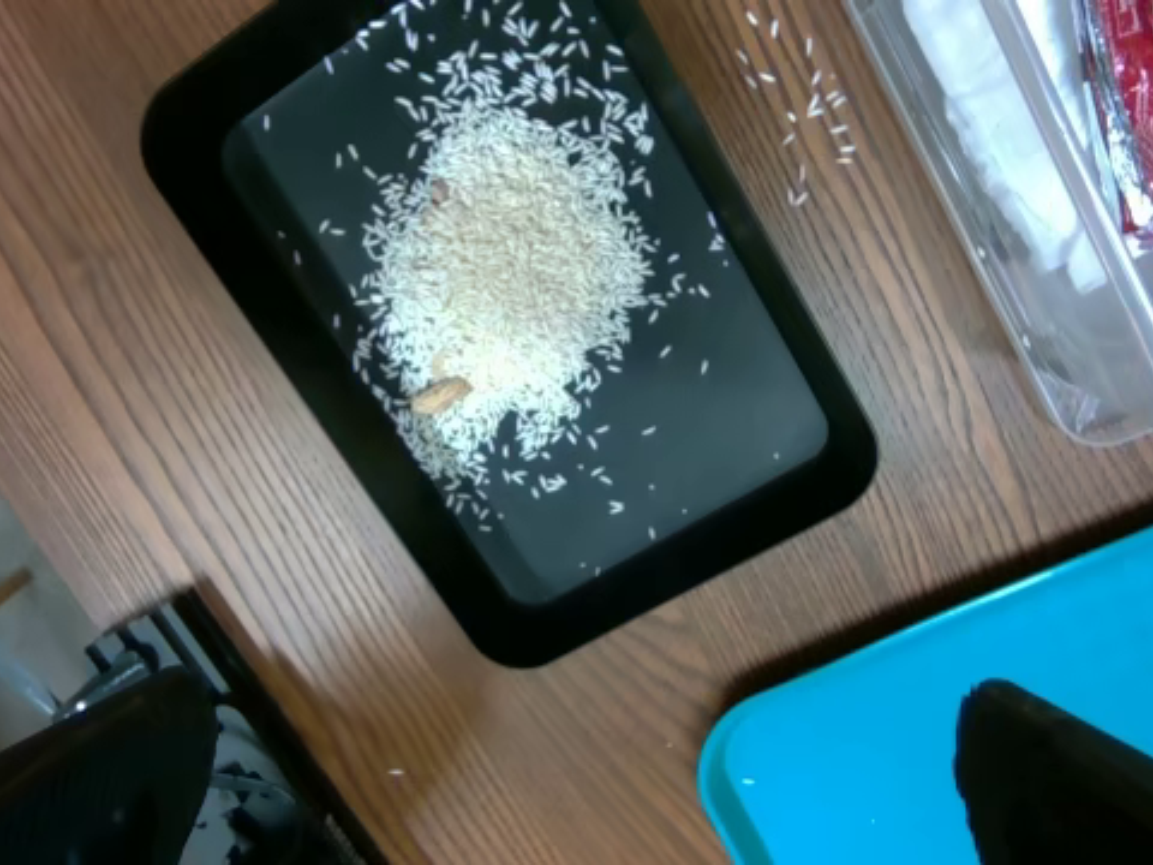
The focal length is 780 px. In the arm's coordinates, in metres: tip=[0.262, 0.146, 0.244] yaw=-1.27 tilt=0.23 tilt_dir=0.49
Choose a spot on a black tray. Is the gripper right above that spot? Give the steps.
Black tray: at (755, 464)
Where the gripper would land: (613, 380)
Gap right in the image ≈ 0.064 m
Gap up in the image ≈ -0.037 m
Image right, in the arm's axes = (cos(yaw), sin(yaw)) = (cos(-1.27), sin(-1.27)) = (0.296, -0.955)
Image up, in the arm's axes = (-sin(yaw), cos(yaw)) = (0.955, 0.296)
Move = gap right * image right + gap up * image up = 0.064 * (0.296, -0.955) + (-0.037) * (0.955, 0.296) = (-0.016, -0.072) m
New position = tip + move = (0.262, 0.146) + (-0.016, -0.072) = (0.246, 0.074) m
Distance to move = sqrt((-0.016)^2 + (-0.072)^2) = 0.074 m
Lined up (within 0.02 m)? 0.074 >= 0.02, so no
